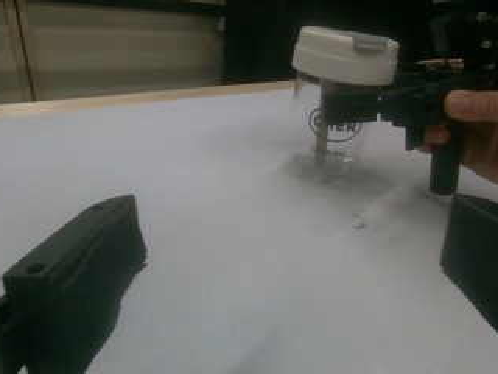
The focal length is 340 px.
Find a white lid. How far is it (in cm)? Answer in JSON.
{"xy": [341, 56], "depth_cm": 24.6}
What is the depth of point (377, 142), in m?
0.43
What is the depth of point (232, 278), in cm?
19.8
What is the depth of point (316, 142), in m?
0.28
